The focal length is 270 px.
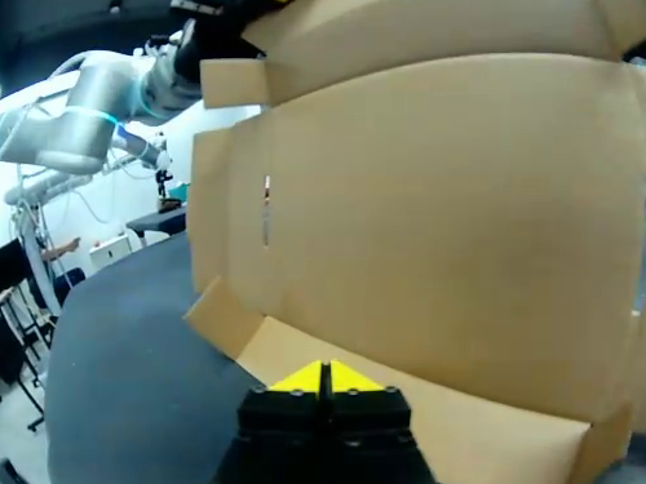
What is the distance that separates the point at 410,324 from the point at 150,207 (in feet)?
10.49

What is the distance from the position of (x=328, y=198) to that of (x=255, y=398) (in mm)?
91

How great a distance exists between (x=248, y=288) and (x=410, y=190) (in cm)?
13.5

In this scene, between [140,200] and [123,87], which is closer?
[123,87]

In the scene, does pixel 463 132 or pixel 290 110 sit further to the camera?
pixel 290 110

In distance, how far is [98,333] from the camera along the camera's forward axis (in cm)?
20.3

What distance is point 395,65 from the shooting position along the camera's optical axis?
98 mm

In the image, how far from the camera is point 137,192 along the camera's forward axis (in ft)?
8.09

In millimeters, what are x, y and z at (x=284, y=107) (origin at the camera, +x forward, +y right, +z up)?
(147, -23, 80)

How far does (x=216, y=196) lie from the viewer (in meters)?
0.20

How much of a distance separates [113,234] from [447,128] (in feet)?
10.37

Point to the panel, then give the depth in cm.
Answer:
[447,183], 8.8 cm

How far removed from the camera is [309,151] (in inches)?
5.23

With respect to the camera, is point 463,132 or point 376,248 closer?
point 463,132

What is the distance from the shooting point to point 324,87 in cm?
12.9

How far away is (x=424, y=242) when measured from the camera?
0.317 ft

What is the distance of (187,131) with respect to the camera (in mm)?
2776

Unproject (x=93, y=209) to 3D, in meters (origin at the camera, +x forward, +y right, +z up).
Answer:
(2.068, -2.396, 0.383)
